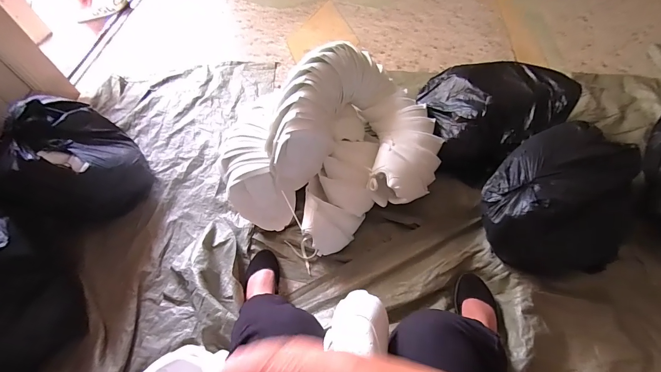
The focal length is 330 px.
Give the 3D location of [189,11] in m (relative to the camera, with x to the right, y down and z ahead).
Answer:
(-0.724, -0.893, 1.680)

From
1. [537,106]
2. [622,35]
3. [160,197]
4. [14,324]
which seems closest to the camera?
[14,324]

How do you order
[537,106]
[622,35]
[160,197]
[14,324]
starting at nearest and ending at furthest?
[14,324]
[537,106]
[160,197]
[622,35]

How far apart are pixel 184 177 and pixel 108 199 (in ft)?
0.728

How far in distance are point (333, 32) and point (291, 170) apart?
887mm

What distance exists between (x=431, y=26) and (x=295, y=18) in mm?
628

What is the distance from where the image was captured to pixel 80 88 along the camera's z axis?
1.326 m

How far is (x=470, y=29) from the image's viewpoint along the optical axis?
1.435 metres

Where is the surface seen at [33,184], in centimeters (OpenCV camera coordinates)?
(-75.7, -0.3, 83.5)

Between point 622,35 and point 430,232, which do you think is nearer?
point 430,232

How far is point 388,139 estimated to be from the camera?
0.913 meters

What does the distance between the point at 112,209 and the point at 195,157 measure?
0.297 meters

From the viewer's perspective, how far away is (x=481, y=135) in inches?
37.26

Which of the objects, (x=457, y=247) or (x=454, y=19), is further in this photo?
(x=454, y=19)

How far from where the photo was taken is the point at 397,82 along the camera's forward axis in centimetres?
127.2

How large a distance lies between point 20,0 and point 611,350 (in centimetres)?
247.1

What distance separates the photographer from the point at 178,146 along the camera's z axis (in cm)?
116.9

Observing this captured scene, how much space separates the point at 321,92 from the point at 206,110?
1.920 feet

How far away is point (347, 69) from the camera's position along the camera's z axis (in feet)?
3.052

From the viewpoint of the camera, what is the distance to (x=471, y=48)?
137.0 cm

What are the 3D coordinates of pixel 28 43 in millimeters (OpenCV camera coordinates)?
(-1084, -510, 1173)

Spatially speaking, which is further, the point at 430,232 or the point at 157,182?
the point at 157,182

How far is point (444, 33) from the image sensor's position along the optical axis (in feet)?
4.690
